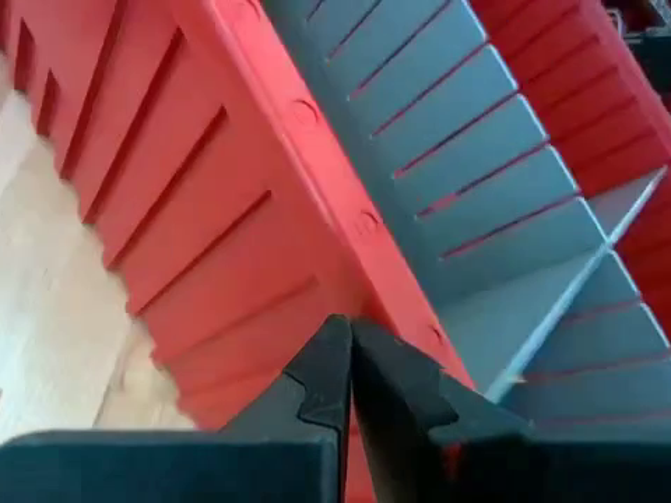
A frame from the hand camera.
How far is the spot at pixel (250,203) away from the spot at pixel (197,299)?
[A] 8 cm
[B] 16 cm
A

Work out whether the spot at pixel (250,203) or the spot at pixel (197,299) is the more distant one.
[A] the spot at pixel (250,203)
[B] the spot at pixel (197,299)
B

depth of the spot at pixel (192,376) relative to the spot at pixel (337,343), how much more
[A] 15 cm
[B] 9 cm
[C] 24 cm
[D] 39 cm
A

